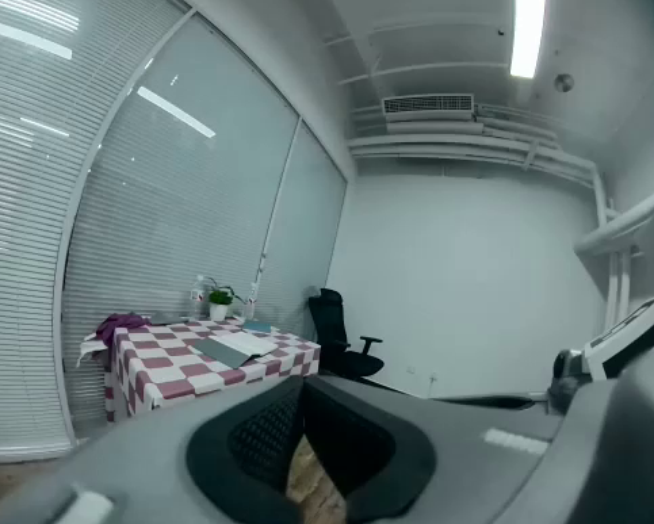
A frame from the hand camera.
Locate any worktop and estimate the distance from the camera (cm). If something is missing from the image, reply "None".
column 163, row 356, 46 centimeters
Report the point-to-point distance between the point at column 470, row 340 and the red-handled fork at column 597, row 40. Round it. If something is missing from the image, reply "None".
None
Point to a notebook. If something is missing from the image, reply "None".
column 238, row 341
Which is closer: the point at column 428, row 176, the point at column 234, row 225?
The point at column 234, row 225.
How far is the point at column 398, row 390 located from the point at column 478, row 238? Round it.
191 centimeters.
